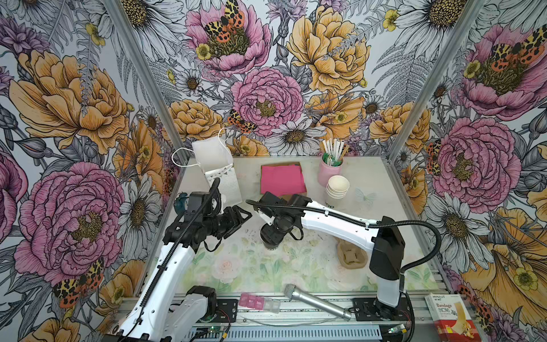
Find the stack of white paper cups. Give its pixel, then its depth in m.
(337, 186), 0.950 m
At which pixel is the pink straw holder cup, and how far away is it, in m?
(328, 168), 0.995 m
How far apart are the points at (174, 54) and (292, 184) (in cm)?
73.0
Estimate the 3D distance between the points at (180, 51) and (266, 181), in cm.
64.9
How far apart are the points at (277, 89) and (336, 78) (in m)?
0.261
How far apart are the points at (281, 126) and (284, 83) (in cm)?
22.4
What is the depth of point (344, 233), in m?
0.509
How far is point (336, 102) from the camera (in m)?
1.019
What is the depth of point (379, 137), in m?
1.181
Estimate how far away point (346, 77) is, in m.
0.931
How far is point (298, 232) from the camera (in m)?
0.948
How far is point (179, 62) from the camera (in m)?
0.874
